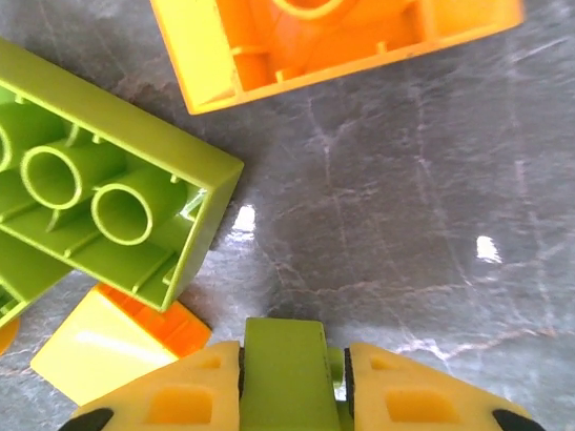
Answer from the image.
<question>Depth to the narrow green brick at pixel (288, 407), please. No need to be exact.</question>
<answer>8 centimetres</answer>
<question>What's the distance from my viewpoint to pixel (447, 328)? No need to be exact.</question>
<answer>10 centimetres</answer>
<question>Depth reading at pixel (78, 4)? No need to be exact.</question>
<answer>9 centimetres</answer>
